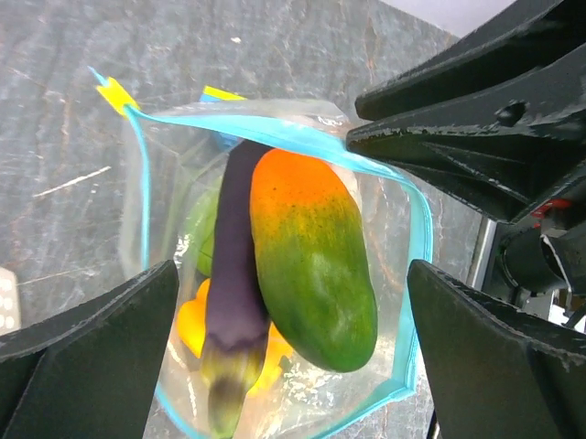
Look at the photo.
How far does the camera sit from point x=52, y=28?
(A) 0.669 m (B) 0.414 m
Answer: (B) 0.414 m
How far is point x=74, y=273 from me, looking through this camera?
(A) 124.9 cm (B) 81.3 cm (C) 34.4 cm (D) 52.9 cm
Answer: (C) 34.4 cm
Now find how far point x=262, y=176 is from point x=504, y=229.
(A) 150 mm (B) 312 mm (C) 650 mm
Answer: (B) 312 mm
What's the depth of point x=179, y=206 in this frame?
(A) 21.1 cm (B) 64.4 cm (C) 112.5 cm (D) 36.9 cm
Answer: (D) 36.9 cm
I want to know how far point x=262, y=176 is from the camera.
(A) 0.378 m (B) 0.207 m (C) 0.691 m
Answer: (B) 0.207 m
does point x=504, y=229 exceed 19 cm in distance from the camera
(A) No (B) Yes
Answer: (B) Yes
